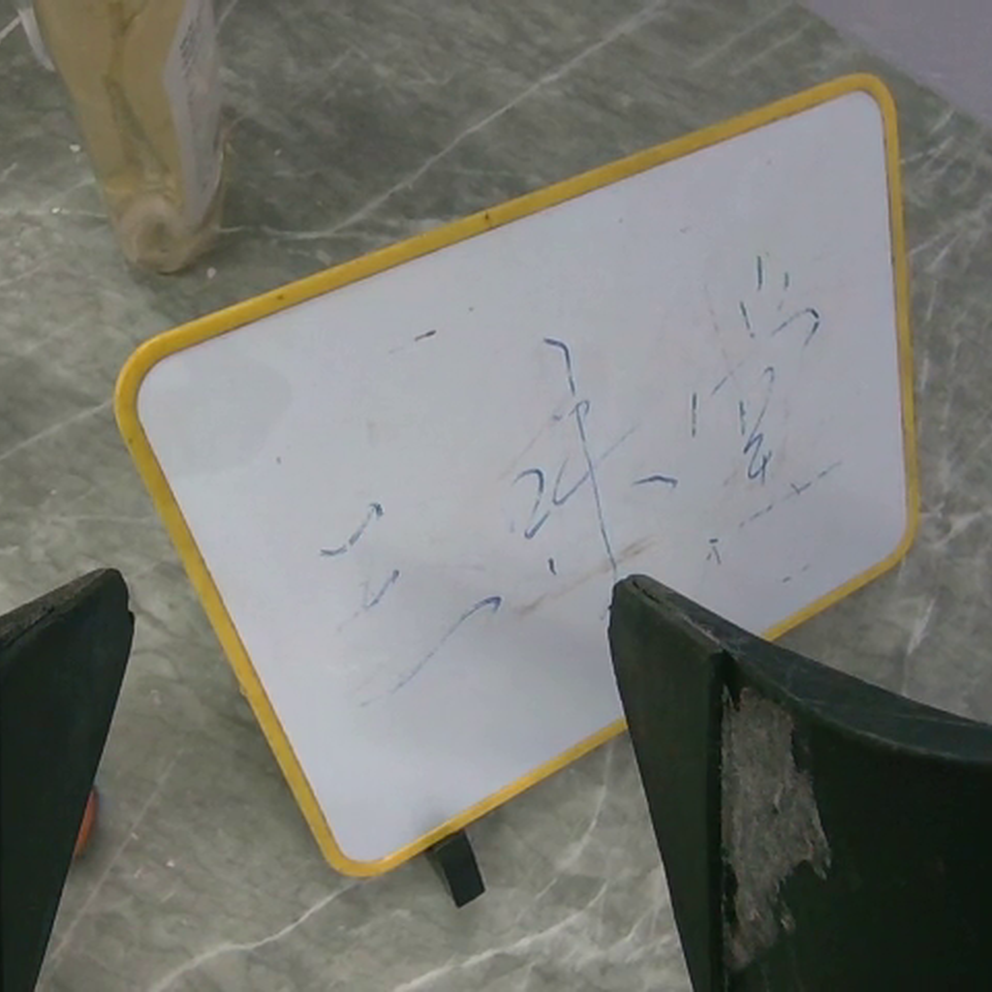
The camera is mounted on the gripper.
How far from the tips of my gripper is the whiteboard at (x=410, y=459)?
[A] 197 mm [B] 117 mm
B

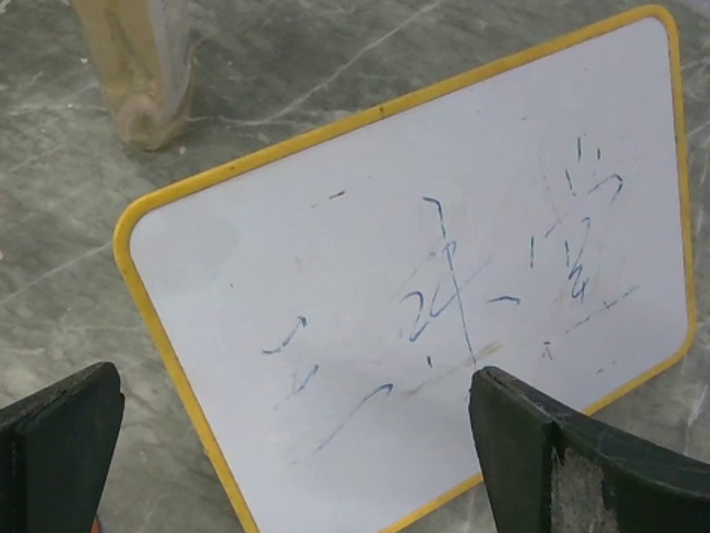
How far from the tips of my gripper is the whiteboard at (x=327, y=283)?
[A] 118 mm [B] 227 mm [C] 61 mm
A

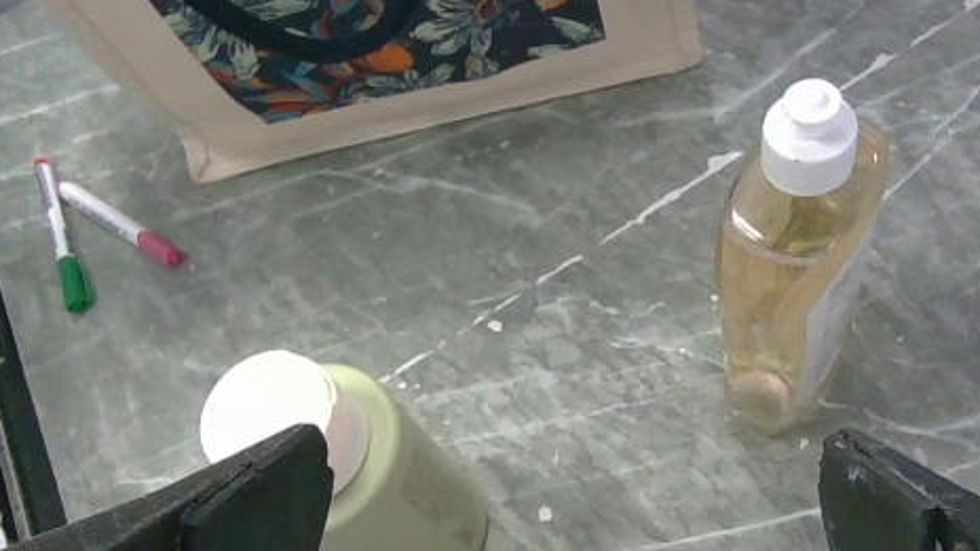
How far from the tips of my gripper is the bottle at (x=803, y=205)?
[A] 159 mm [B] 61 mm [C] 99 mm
A

